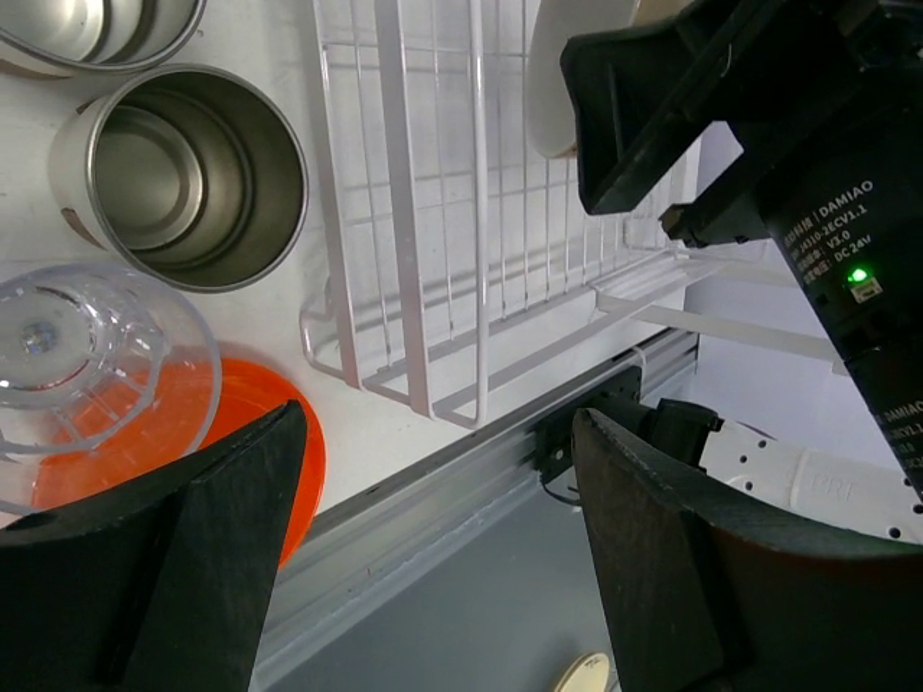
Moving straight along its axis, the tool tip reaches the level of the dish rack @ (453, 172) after 26.8 cm.
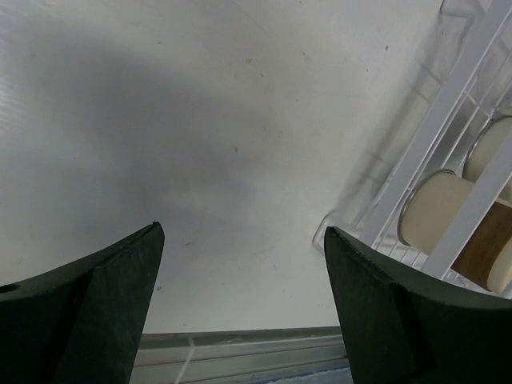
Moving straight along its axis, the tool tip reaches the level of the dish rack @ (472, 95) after 15.4 cm.
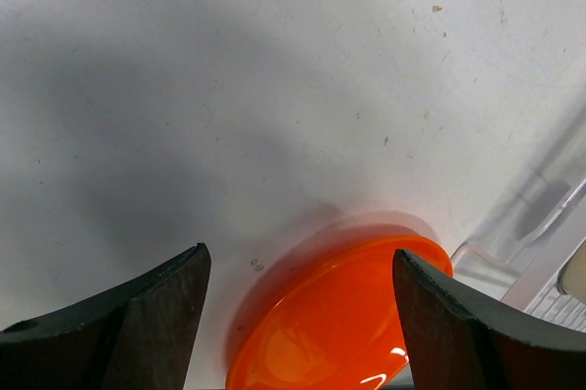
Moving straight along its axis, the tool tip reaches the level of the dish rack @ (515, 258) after 9.1 cm.
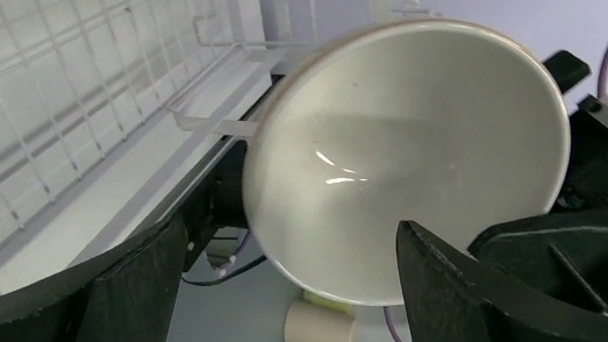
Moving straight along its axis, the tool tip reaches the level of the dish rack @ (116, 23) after 27.1 cm.
